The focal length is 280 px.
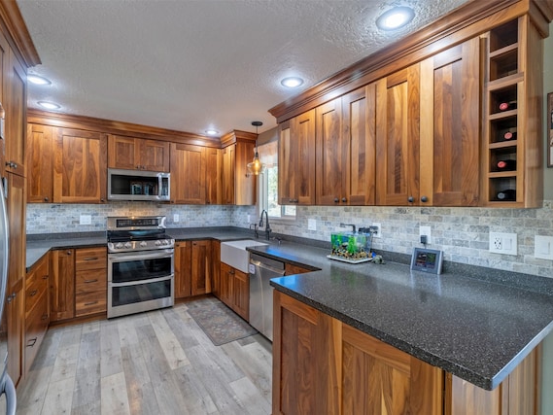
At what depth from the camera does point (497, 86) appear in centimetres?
137

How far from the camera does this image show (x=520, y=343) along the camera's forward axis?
93cm

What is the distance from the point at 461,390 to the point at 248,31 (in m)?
1.92

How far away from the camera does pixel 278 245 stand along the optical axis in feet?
10.1

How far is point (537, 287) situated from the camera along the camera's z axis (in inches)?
56.7

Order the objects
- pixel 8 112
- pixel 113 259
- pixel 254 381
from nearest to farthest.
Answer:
pixel 8 112 → pixel 254 381 → pixel 113 259

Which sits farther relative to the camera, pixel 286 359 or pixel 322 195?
pixel 322 195

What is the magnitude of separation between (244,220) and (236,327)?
176cm

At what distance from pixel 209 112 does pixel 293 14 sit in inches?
69.4

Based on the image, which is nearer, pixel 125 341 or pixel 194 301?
pixel 125 341

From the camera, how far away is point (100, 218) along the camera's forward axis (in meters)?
3.62

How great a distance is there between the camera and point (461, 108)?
149 cm

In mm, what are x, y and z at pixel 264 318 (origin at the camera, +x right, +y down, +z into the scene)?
(-120, 1093, 2724)

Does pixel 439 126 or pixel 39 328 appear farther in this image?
pixel 39 328

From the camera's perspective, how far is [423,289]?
1.50 metres

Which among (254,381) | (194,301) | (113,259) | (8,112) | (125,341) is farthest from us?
(194,301)

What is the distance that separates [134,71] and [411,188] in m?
2.16

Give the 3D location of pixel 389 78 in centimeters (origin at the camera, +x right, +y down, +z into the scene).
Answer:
(74, -85, 185)

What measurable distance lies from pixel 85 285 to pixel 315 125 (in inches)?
119

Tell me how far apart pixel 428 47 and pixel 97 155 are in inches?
139

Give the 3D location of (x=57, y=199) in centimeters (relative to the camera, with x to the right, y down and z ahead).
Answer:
(-255, -9, 313)

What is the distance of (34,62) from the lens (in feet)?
6.13

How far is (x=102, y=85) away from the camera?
2337 mm
